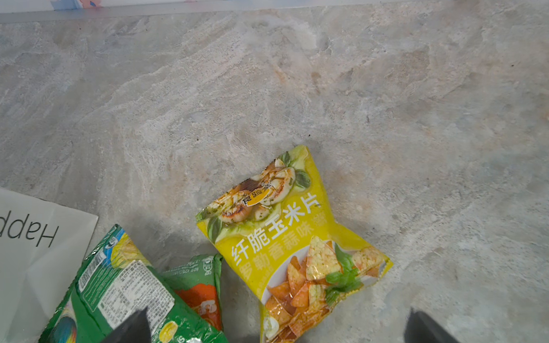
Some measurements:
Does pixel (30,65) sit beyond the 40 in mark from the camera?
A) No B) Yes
A
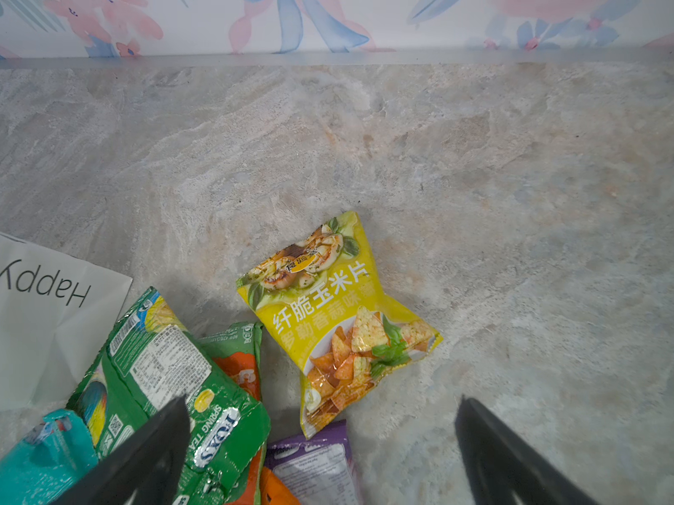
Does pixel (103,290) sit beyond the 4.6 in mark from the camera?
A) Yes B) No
A
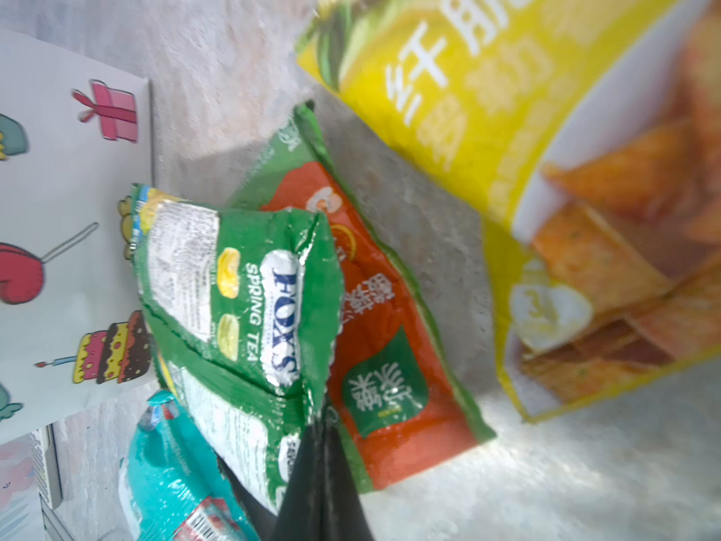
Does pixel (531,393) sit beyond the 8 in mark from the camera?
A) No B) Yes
A
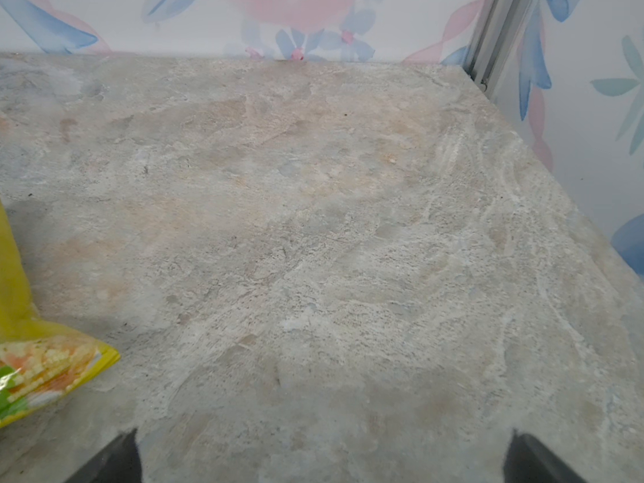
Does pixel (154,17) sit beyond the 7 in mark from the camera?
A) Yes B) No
A
